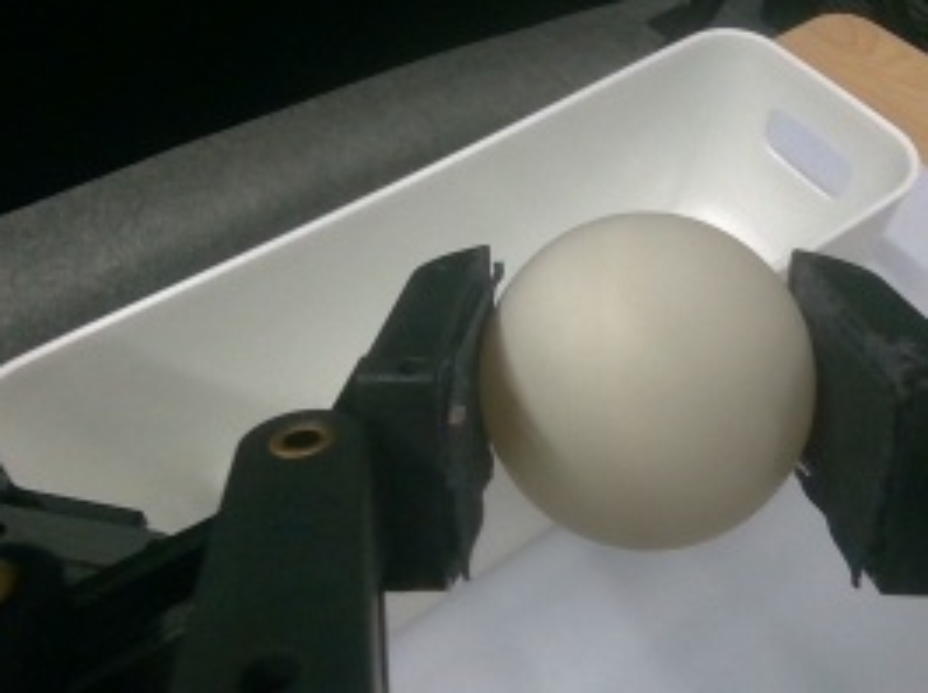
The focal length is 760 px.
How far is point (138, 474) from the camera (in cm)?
24.9
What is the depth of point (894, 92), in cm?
43.5
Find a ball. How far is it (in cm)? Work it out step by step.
Location: (649, 369)
Endpoints: (481, 381), (814, 381)
Apparent size = 814 - 481 = 333 px
Actual size ~ 3.8 cm
Distance = focal length * actual size / apparent size = 760 * 3.8 / 333 = 8.7 cm
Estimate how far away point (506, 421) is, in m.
0.087
